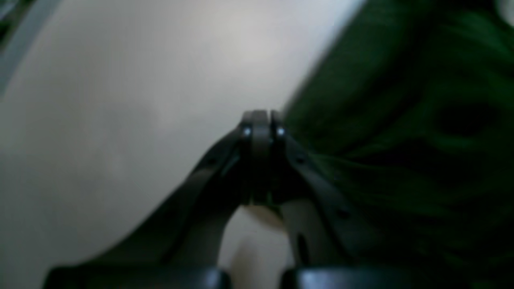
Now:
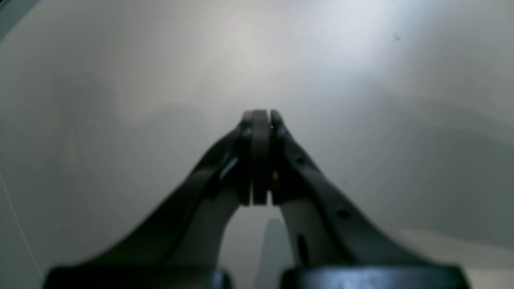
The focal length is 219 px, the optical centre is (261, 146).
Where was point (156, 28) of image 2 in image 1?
[130, 52]
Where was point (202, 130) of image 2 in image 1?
[186, 143]
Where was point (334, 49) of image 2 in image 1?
[304, 29]
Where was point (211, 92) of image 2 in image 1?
[189, 104]
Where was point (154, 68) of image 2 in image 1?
[135, 92]
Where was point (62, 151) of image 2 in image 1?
[73, 185]
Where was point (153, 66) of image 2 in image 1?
[134, 90]
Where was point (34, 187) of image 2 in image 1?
[58, 220]
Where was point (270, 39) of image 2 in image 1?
[236, 36]
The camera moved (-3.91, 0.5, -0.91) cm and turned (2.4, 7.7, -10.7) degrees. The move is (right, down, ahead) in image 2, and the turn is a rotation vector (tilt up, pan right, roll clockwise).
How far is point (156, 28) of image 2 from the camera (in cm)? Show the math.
In image 1: (130, 52)
Lens distortion: small
Without the rotation = (130, 52) rotated by (-2.4, -7.7, 10.7) degrees = (111, 28)
Parallax in x = 111 − 156 = -45 px
Pixels from centre = 111 − 261 = -150 px
Depth = (focal length × move right − pixels from centre × move ahead) / parallax = (219 × (-3.91) − (-150) × (-0.91)) / (-45) = (-856.29 − 136.5) / (-45) = -992.79 / (-45) = 22.1 cm
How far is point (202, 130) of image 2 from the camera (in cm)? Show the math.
In image 1: (186, 143)
Lens distortion: small
Without the rotation = (186, 143) rotated by (-2.4, -7.7, 10.7) degrees = (153, 135)
Parallax in x = 153 − 202 = -49 px
Pixels from centre = 153 − 261 = -108 px
Depth = (focal length × move right − pixels from centre × move ahead) / parallax = (219 × (-3.91) − (-108) × (-0.91)) / (-49) = (-856.29 − 98.28) / (-49) = -954.57 / (-49) = 19.5 cm
